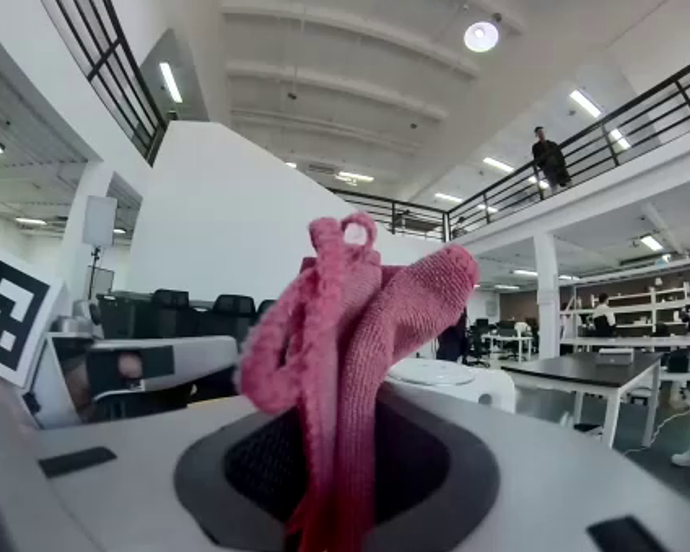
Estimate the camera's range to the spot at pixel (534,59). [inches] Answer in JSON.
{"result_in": 98.3}
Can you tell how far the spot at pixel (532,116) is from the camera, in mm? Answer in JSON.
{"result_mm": 3229}
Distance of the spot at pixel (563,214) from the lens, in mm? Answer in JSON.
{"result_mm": 2572}
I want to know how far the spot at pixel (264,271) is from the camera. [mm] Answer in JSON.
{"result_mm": 2697}
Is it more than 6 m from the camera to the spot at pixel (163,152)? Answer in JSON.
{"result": false}
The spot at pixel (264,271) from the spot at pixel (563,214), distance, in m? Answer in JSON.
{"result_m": 3.886}
